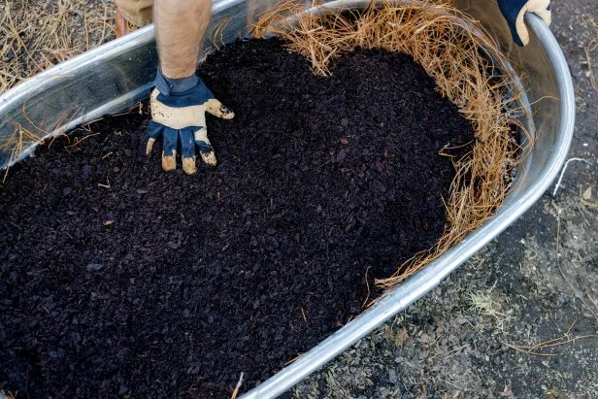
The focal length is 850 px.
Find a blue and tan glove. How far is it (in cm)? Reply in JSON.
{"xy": [182, 121], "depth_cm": 190.8}
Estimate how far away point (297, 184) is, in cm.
192.5
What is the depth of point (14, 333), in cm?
175.0
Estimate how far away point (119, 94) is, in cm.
199.0
